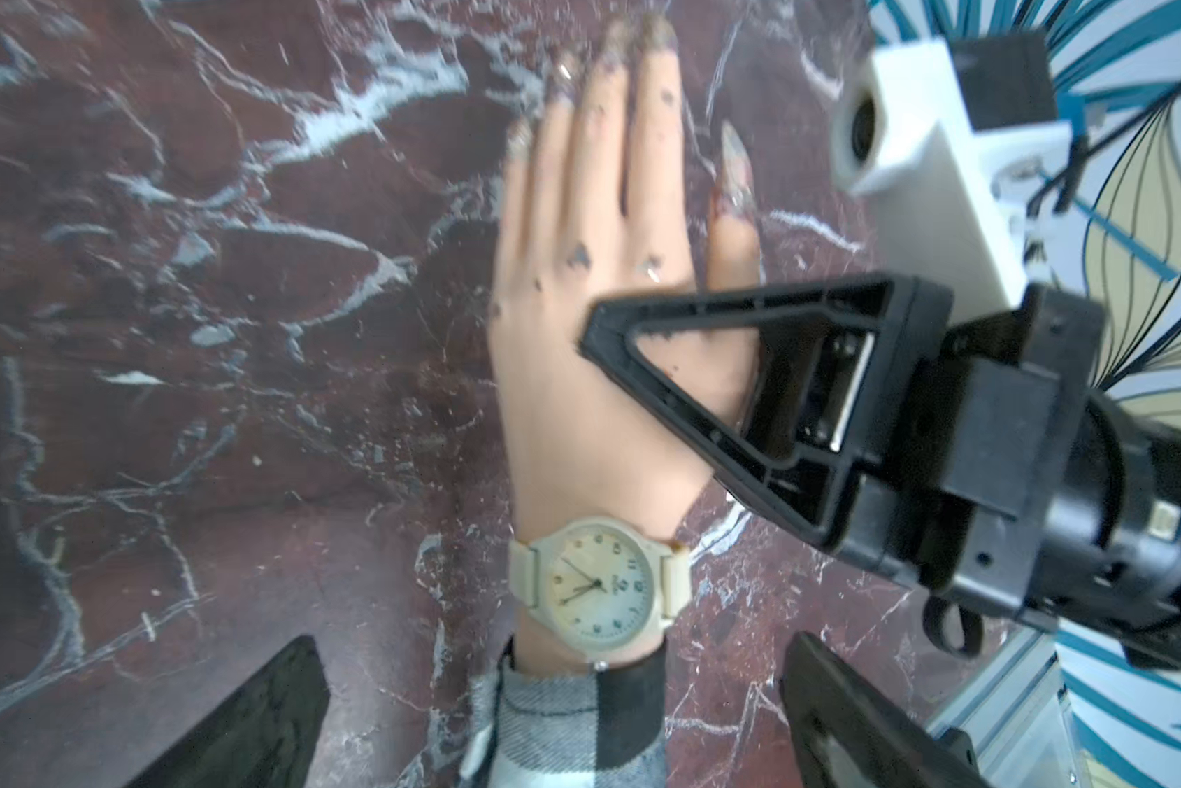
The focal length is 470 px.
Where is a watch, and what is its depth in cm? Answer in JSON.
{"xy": [596, 587], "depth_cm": 13.6}
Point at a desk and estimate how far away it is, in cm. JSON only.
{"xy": [173, 332], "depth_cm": 17.4}
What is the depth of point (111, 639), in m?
0.154
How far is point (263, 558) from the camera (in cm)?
17.7
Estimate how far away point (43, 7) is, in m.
0.170
